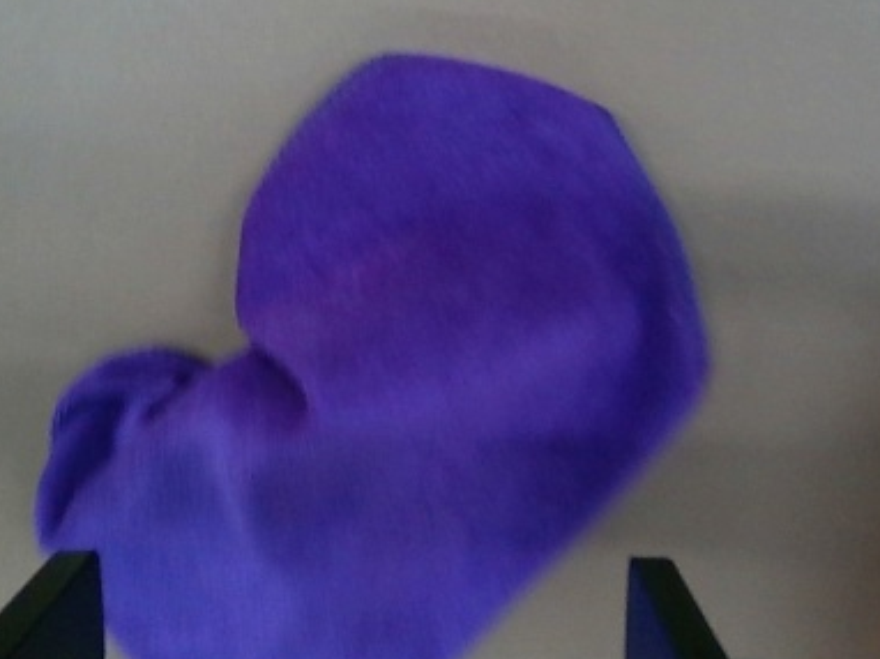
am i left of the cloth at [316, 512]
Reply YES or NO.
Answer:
NO
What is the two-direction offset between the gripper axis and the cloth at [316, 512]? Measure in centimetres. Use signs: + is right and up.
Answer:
(-2.0, -2.1)
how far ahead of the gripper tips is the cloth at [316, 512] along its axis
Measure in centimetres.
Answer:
7.8
